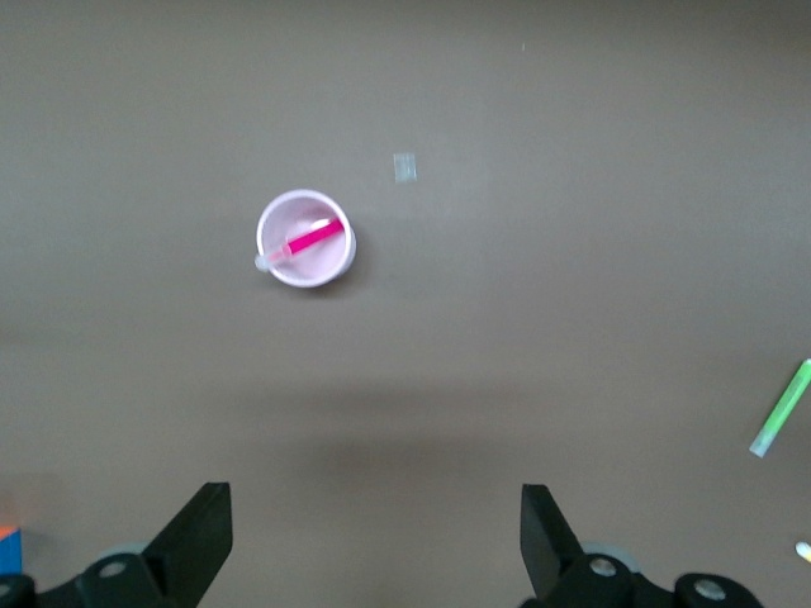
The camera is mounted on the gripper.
To face the pink marker at (333, 227) head-on, the hand should translate 0.07 metres to the left and 0.12 metres up.
Along the gripper's pointing direction, the pink marker at (333, 227) lies ahead of the fingertips by 0.37 metres.
